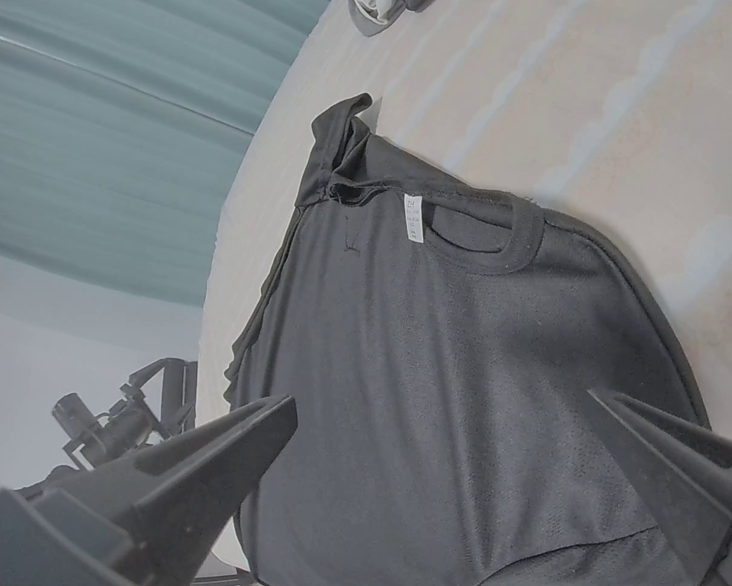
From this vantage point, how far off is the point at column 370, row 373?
approx. 22.6 cm
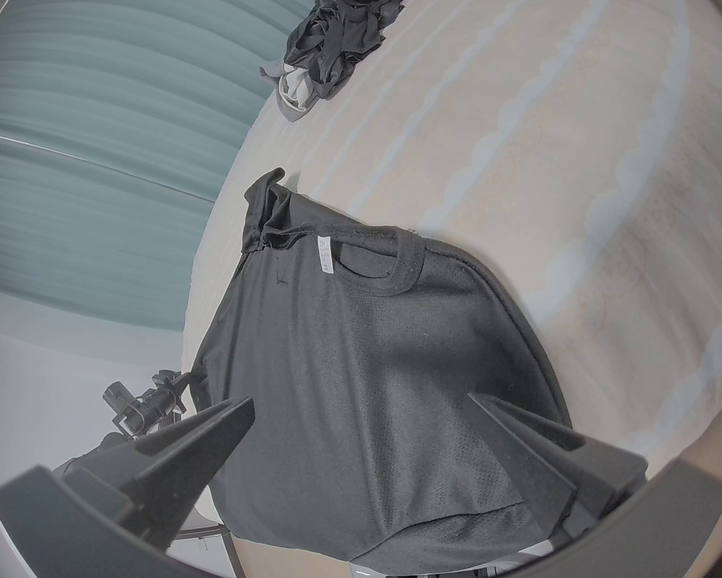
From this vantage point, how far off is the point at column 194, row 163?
approx. 117.4 cm
